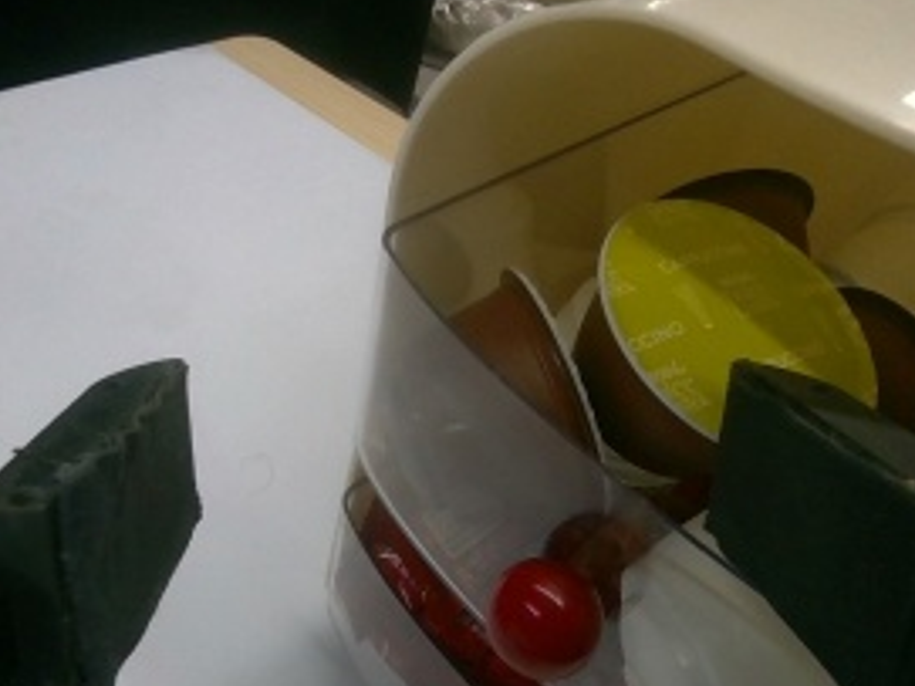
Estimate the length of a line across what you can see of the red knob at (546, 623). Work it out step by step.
Actual span ~ 2.0 cm
Endpoints: (546, 559), (546, 680)
Span in pixels = 680 - 559 = 121 px
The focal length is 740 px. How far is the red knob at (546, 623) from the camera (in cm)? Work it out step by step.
Depth = focal length * actual span / span in pixels = 740 * 2.0 / 121 = 12.2 cm
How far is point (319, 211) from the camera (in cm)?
40.4
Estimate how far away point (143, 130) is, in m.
0.43
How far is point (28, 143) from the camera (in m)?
0.41
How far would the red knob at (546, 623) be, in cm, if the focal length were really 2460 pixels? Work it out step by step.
Depth = focal length * actual span / span in pixels = 2460 * 2.0 / 121 = 40.7 cm
